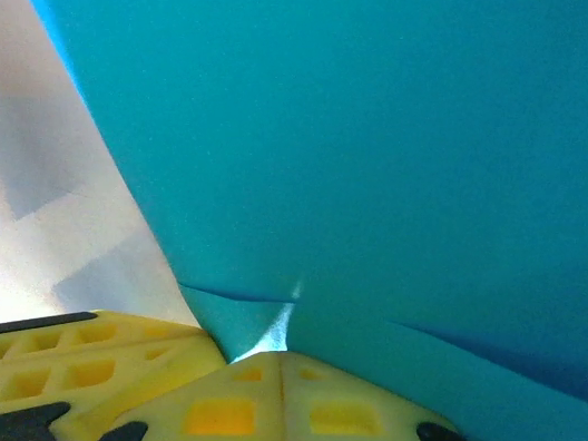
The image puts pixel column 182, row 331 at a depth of 0.11 m.
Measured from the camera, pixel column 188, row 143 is 0.07 m away.
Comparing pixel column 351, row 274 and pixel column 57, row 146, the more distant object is pixel column 57, row 146.
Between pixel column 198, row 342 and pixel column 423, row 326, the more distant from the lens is pixel column 198, row 342.
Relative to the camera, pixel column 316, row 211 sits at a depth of 0.06 m.
